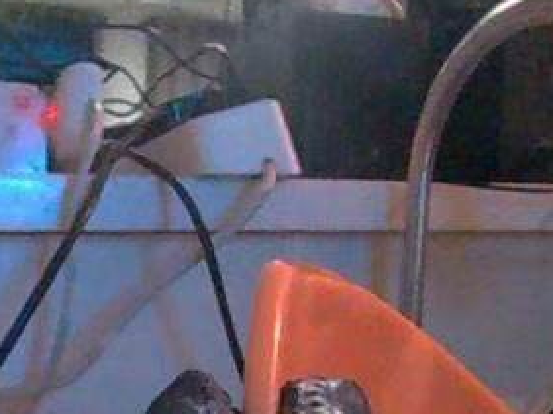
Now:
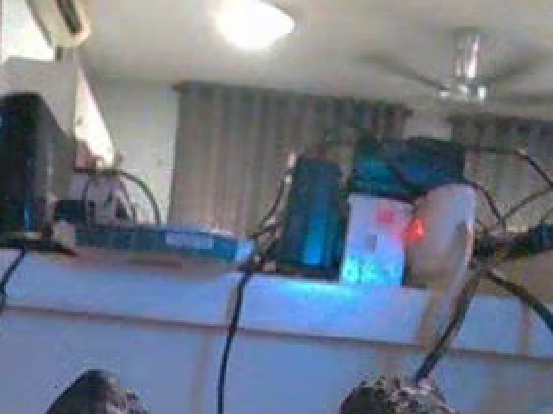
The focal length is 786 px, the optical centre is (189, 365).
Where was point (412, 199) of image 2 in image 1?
[47, 82]
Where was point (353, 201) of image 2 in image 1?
out of view
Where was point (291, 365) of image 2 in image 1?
out of view
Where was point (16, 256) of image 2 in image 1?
out of view
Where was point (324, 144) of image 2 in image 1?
out of view
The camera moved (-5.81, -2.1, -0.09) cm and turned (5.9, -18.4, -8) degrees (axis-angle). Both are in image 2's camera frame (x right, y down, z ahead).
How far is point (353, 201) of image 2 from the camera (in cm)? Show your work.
Match in image 1: out of view, so can't triangulate
Estimated depth ≈ 57.4 cm
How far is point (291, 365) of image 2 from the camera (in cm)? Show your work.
Match in image 1: out of view, so can't triangulate
Estimated depth ≈ 52.8 cm
